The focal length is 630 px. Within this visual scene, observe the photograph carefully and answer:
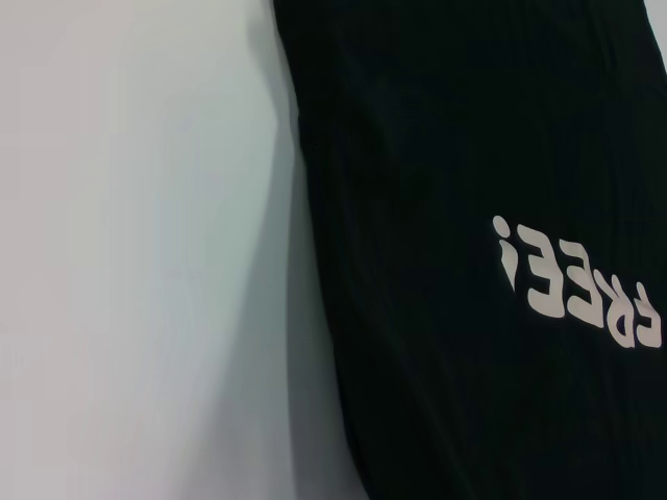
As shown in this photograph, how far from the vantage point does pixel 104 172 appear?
8.08 inches

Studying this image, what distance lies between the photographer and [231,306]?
218 millimetres

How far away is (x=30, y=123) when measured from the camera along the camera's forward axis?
19.5 cm

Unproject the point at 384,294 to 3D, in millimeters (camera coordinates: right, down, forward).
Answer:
(24, 17, 260)

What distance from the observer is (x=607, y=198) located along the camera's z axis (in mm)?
447

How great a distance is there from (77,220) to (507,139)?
0.274 meters

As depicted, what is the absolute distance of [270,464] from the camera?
20.5 centimetres

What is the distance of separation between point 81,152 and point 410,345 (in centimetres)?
14.3

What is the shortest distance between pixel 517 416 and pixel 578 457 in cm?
4.9

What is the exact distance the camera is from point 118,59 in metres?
0.225

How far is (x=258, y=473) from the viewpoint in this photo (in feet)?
0.661

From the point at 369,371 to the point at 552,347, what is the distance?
0.143m

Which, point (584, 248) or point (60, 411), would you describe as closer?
point (60, 411)

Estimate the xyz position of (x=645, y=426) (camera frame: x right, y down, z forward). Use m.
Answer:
(0.184, 0.099, 0.369)

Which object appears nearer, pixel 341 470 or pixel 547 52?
pixel 341 470

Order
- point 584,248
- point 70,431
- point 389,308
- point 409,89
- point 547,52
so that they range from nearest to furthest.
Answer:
point 70,431, point 389,308, point 409,89, point 584,248, point 547,52

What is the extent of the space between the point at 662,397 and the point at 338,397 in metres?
0.260

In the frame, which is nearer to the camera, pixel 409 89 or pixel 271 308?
pixel 271 308

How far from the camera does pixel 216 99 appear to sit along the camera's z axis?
24.8cm

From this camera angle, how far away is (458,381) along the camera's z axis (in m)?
0.273

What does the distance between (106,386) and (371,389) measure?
0.094 m

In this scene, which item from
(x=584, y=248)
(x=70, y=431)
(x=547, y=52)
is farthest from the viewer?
(x=547, y=52)

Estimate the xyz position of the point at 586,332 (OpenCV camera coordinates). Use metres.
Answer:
(0.146, 0.044, 0.360)
